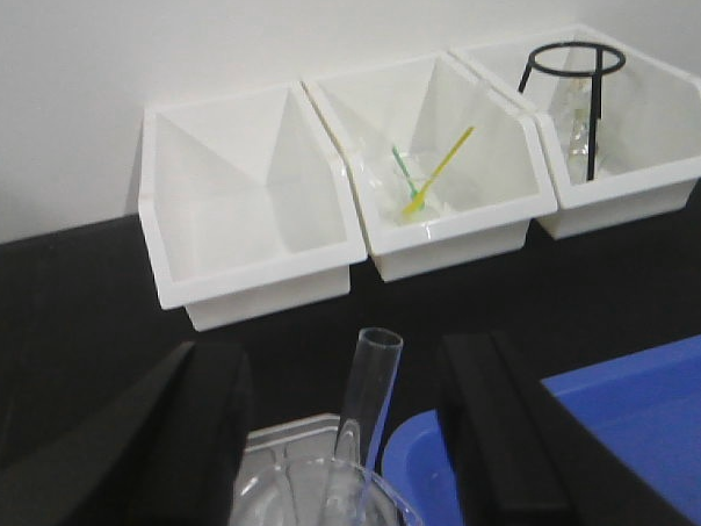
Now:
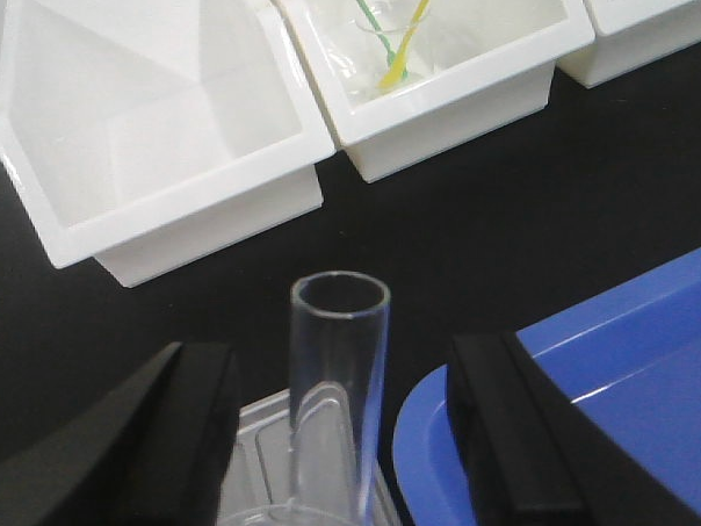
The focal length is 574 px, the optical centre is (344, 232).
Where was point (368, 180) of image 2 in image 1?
[385, 281]
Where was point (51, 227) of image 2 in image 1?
[166, 280]
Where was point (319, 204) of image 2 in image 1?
[347, 293]
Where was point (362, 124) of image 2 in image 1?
[389, 242]
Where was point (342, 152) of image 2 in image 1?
[370, 259]
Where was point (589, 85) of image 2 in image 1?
[555, 238]
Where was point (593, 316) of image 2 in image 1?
hidden
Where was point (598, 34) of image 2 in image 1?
[560, 207]
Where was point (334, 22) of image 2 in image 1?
[375, 158]
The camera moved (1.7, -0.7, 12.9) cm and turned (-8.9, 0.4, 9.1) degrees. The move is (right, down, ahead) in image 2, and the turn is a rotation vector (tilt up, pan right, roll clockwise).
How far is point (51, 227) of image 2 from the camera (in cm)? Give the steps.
Same point in image 1: (166, 280)
Lens distortion: small
With the camera's turn undone = (166, 280) rotated by (8.9, -0.4, -9.1) degrees = (165, 219)
Disparity in x = 165 - 51 = 114 px
Pixels from centre = 165 - 344 = -179 px
Depth = (focal length * move right - pixels from centre * move ahead) / disparity = (574 * 1.7 - (-179) * 12.9) / 114 = (975.8 - (-2309.1)) / 114 = 3284.9 / 114 = 28.8 cm
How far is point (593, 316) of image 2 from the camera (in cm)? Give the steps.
Same point in image 1: hidden, so can't triangulate
Depth by eye ~ 23.9 cm
